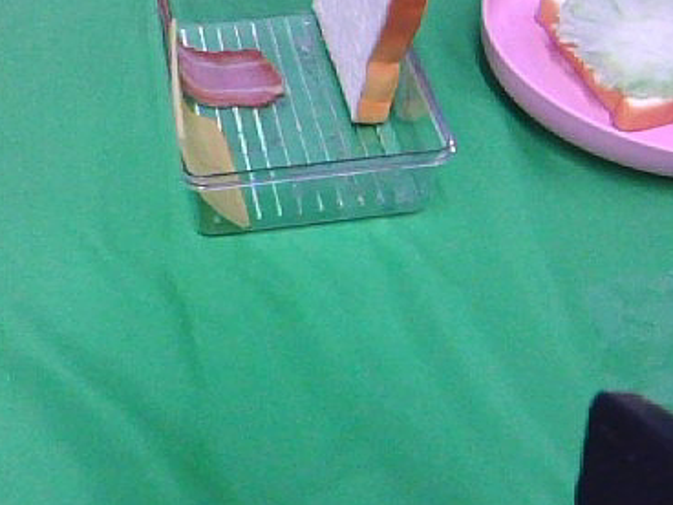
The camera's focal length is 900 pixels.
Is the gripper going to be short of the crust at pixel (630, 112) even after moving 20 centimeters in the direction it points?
Yes.
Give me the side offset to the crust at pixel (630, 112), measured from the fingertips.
Right 22.1 centimeters.
